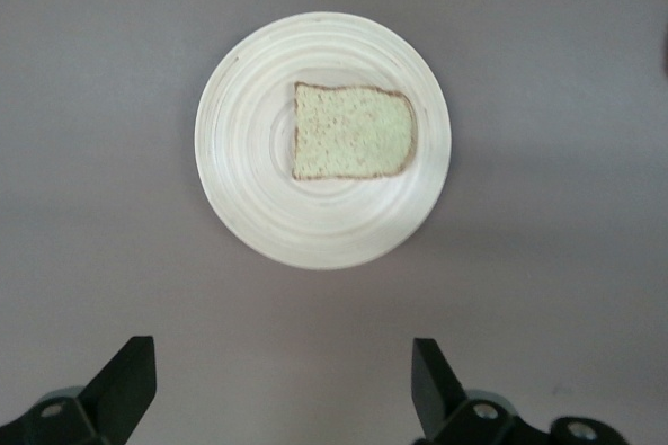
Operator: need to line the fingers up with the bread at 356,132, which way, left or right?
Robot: The answer is right.
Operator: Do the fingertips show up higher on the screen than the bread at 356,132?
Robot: No.
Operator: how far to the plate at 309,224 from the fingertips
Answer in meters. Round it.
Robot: Approximately 0.39 m.
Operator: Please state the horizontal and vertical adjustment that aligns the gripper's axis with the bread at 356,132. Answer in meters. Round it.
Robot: The gripper should go 0.06 m right and 0.11 m up.
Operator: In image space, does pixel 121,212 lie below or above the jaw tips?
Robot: In the image, pixel 121,212 is above the jaw tips.
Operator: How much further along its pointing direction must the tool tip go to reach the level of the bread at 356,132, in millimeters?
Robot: It's 362 mm.
